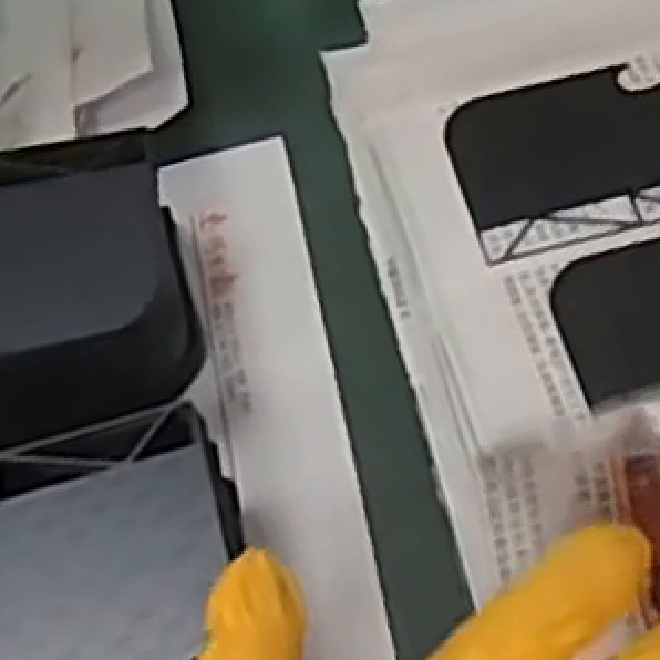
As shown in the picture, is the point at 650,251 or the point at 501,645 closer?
the point at 501,645

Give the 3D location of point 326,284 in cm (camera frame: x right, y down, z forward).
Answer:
(-0.1, -1.2, 36.0)

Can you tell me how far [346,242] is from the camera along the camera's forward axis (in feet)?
1.19

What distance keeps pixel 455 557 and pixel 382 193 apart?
0.331 feet

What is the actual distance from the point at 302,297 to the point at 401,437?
4.7cm

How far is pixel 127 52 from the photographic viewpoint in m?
0.37

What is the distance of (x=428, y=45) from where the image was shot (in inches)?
14.98

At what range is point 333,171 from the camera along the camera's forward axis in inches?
14.73

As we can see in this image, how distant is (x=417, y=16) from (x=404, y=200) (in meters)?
0.06

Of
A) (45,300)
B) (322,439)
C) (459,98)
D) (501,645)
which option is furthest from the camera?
(459,98)

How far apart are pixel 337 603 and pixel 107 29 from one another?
6.71 inches

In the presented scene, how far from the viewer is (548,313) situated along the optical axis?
342 mm

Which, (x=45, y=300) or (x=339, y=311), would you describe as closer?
(x=45, y=300)

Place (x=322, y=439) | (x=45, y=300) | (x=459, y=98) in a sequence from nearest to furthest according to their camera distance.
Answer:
1. (x=45, y=300)
2. (x=322, y=439)
3. (x=459, y=98)

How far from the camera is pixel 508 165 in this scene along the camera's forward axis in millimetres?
369

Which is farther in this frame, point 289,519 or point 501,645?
point 289,519

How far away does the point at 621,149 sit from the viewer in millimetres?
368

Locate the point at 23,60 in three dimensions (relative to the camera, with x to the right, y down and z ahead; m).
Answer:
(-0.085, -0.074, 0.382)

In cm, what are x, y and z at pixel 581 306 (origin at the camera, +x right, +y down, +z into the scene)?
(6.3, -0.6, 34.2)

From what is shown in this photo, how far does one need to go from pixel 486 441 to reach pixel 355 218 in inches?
2.89

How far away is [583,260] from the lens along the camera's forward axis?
1.145 feet

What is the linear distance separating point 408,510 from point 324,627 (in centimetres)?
3.3

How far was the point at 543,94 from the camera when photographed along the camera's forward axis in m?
0.38
